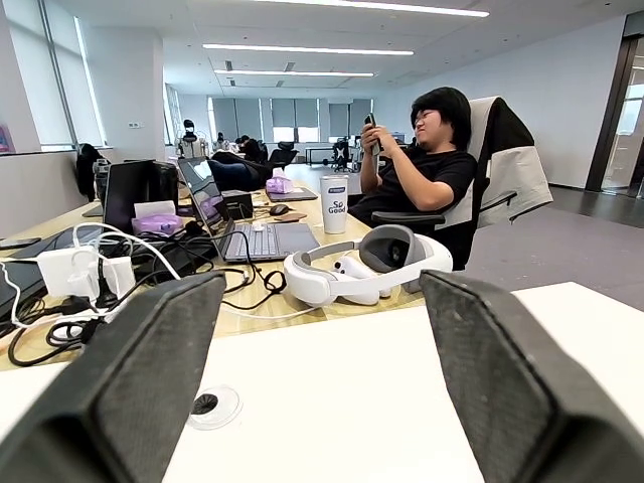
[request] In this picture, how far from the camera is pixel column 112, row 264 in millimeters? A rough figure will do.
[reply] 493 mm.
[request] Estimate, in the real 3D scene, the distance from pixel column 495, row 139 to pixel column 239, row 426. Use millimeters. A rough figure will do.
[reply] 1157 mm.
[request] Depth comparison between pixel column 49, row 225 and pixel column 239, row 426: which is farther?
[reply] Pixel column 49, row 225.
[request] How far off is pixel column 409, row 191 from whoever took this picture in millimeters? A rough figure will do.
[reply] 1042 mm.
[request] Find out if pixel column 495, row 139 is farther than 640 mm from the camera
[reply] Yes.
